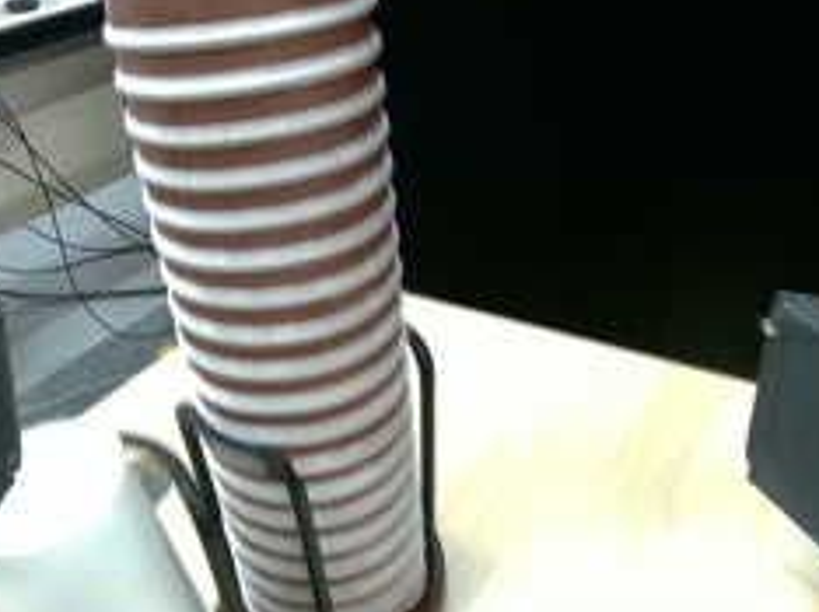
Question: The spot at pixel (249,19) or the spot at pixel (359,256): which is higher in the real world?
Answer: spot at pixel (249,19)

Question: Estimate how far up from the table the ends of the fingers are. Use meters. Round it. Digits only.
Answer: 0.25

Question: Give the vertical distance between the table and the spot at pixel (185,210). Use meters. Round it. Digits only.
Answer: 0.22

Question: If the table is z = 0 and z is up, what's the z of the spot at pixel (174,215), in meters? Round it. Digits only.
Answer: 0.21

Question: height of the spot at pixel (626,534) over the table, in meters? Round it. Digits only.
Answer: 0.00

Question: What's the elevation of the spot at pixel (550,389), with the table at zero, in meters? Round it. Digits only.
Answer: 0.00

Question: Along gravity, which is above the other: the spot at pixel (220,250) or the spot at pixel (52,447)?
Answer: spot at pixel (220,250)

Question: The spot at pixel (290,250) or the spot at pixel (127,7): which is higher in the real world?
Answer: spot at pixel (127,7)

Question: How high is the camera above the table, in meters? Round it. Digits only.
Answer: 0.31

